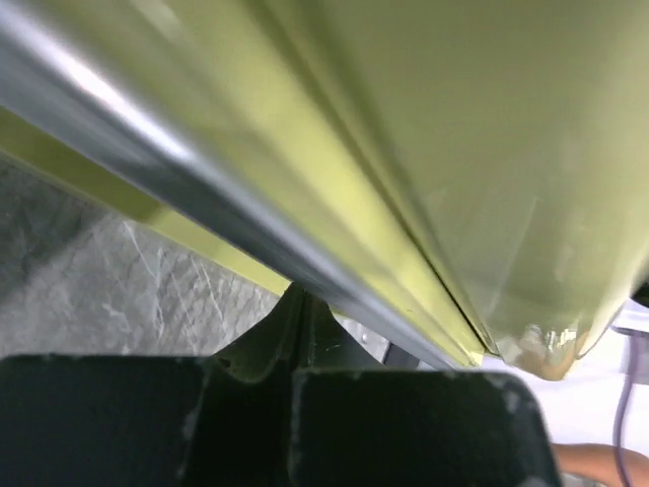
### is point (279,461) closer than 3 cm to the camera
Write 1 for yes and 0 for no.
0

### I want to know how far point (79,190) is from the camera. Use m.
Approximately 0.156 m

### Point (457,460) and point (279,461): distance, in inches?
Approximately 1.8 in

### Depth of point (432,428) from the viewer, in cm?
Approximately 3.0 cm

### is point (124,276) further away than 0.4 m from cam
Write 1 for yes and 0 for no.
0

